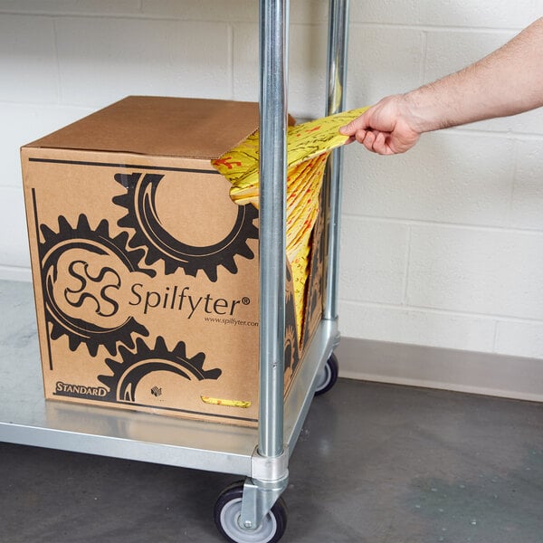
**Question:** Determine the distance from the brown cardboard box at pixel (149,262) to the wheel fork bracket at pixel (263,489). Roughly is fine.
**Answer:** 0.4 m

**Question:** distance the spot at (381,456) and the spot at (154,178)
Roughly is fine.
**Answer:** 0.7 m

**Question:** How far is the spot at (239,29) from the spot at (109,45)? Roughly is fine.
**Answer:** 0.3 m

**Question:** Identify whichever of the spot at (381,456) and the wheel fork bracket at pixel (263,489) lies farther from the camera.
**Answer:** the spot at (381,456)

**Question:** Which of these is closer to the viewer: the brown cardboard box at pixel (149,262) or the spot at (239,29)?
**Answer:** the brown cardboard box at pixel (149,262)

